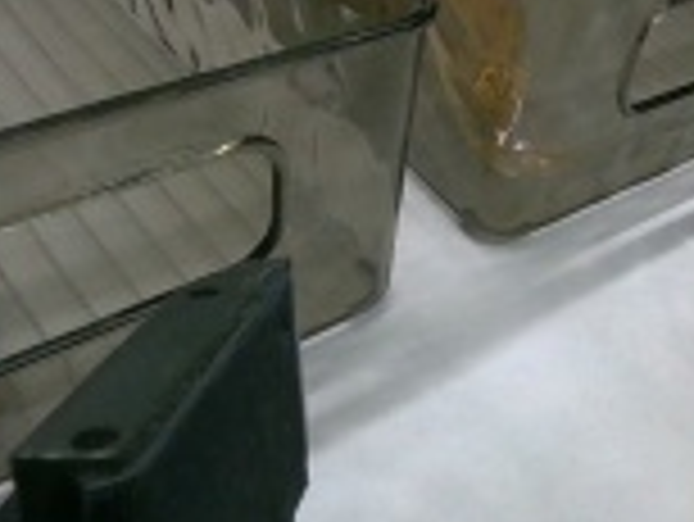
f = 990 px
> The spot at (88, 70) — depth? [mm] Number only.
284
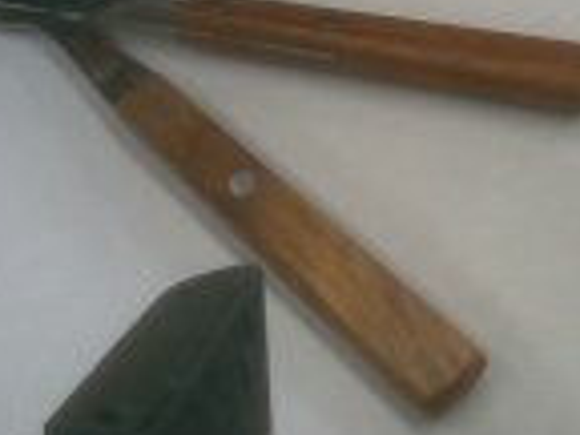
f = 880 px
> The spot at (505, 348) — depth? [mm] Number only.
166
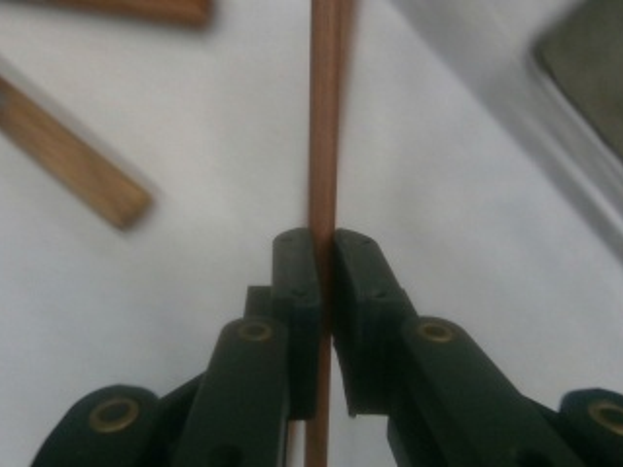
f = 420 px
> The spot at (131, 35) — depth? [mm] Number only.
150
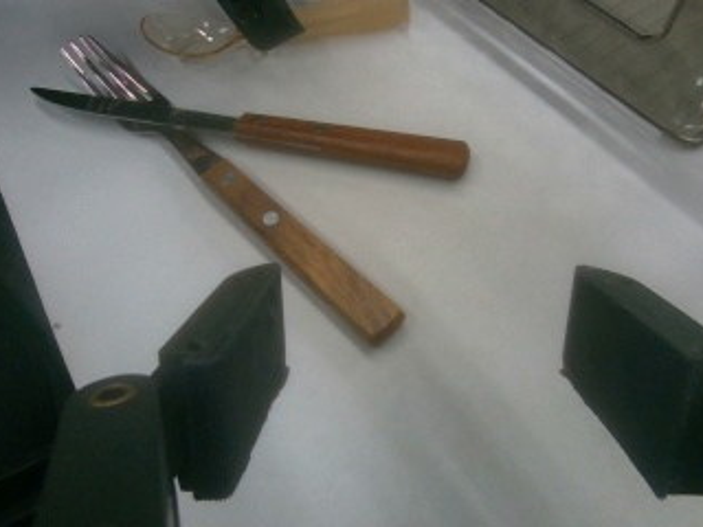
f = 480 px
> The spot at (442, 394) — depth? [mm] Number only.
154
